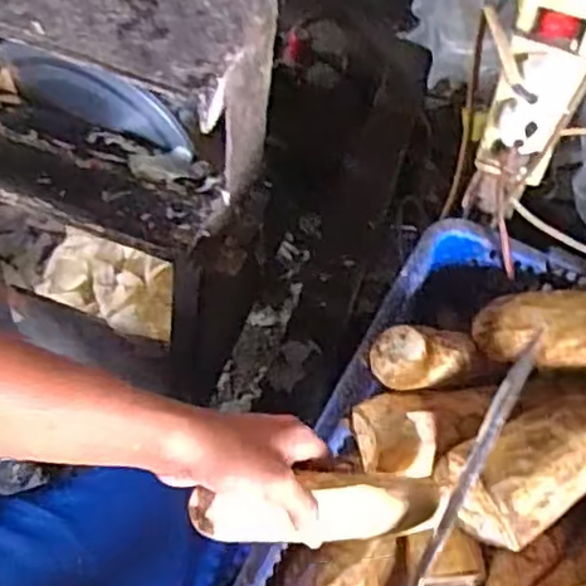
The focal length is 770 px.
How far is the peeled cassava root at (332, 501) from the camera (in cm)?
55.8
